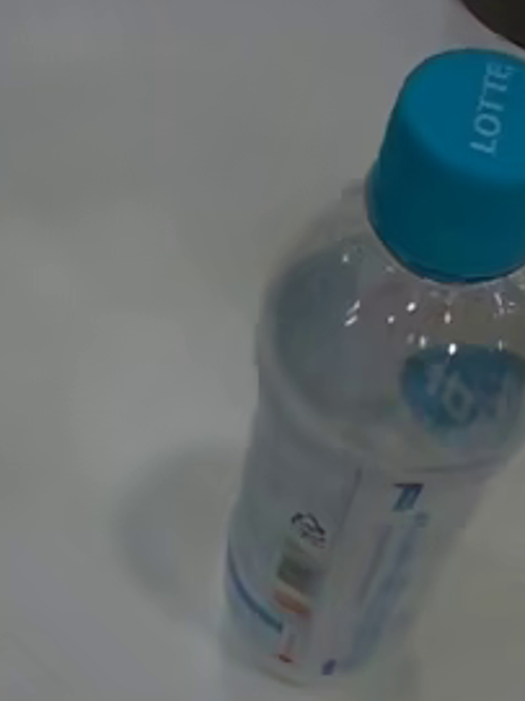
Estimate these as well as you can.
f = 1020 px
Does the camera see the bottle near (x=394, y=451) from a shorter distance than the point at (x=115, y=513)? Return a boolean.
True

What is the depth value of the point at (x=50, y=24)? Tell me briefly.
Estimated at 500mm.

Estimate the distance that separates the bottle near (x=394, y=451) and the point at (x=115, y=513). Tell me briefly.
Somewhere around 174mm.

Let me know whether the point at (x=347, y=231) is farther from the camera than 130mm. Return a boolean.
True

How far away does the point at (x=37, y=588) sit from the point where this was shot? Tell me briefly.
Approximately 329mm.

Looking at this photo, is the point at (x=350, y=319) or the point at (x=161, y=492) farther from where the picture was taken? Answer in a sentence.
The point at (x=161, y=492) is farther.

